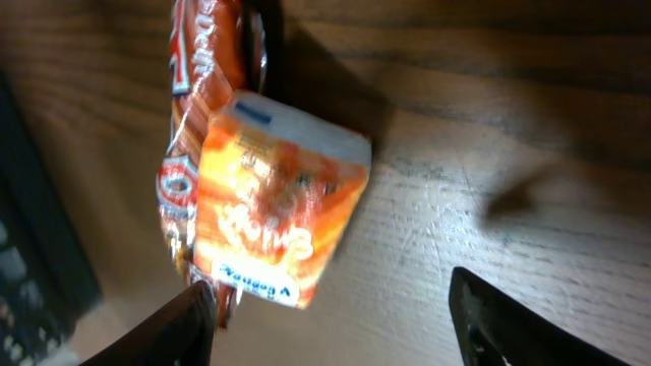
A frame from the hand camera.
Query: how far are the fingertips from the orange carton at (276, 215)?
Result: about 2.9 cm
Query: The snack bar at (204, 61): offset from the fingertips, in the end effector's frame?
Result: 3.8 cm left, 6.2 cm up, 3.9 cm forward
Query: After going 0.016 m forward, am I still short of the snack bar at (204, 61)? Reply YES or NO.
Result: YES
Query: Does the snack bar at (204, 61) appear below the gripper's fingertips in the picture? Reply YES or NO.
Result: NO
